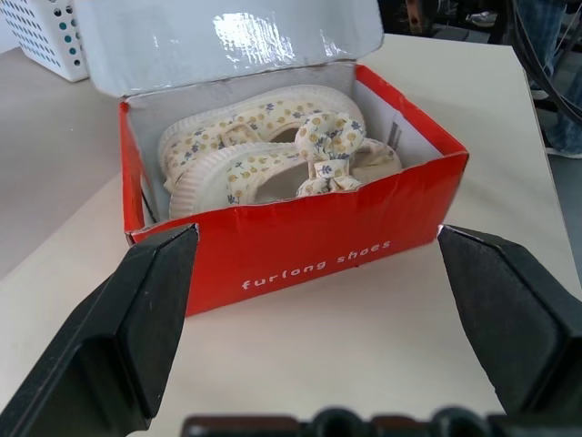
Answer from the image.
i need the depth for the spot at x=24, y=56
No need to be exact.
It's roughly 0.53 m from the lens.
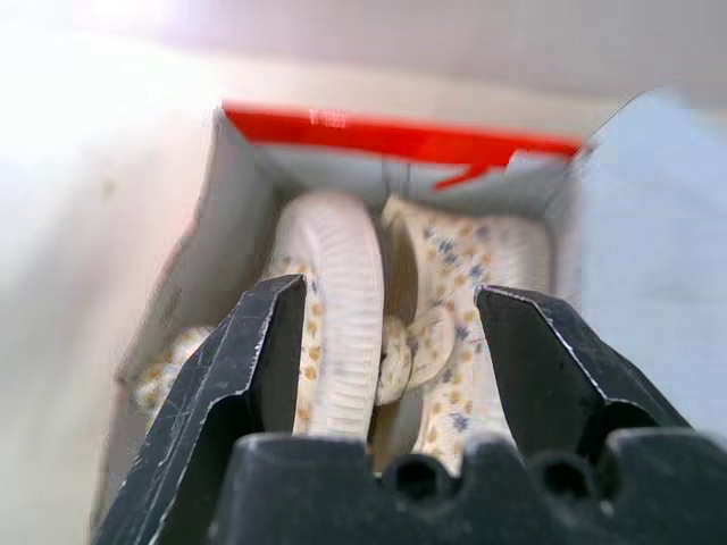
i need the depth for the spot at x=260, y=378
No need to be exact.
It's roughly 0.06 m from the lens.
